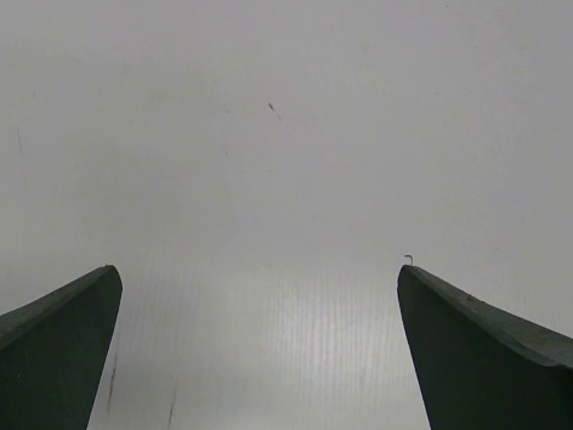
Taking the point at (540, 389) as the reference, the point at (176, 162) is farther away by 271mm.
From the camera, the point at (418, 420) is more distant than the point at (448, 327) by 222mm.
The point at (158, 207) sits 336mm from the camera.
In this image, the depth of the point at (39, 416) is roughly 93mm.
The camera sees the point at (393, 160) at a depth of 375mm.
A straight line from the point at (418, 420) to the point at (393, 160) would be 190mm long.
